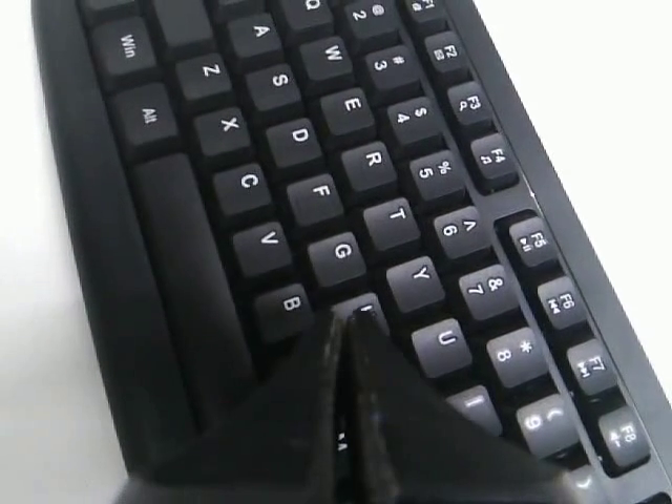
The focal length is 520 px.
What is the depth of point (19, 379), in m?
0.15
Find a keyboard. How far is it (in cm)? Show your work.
Pixel: (276, 162)
Endpoints: (76, 252), (593, 252)
Apparent size = 593 − 76 = 517 px
Physical size ≈ 15.3 cm
Distance from the camera = focal length × physical size ÷ apparent size = 520 × 15.3 ÷ 517 = 15.4 cm
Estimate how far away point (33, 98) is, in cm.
17.0
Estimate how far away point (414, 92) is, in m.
0.17
